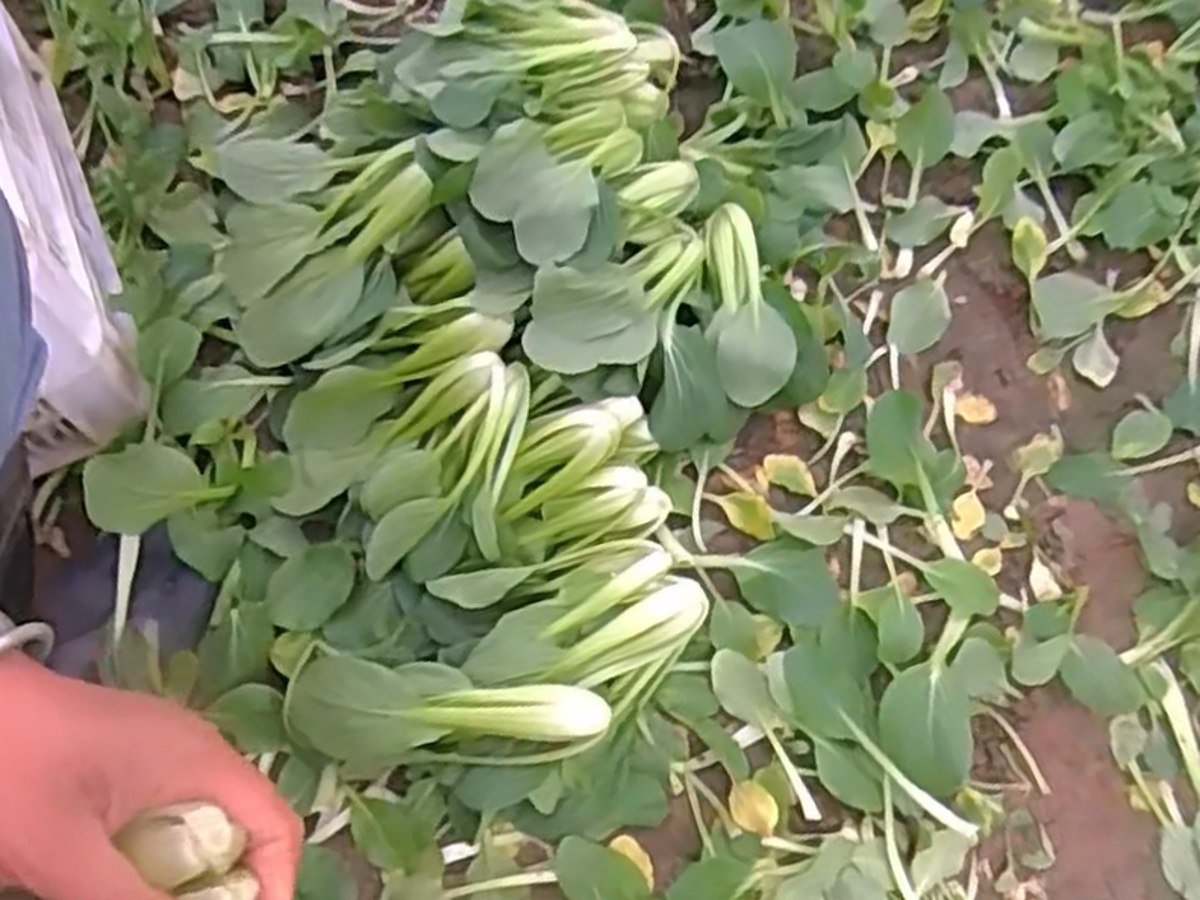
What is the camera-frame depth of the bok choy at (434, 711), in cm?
67.1
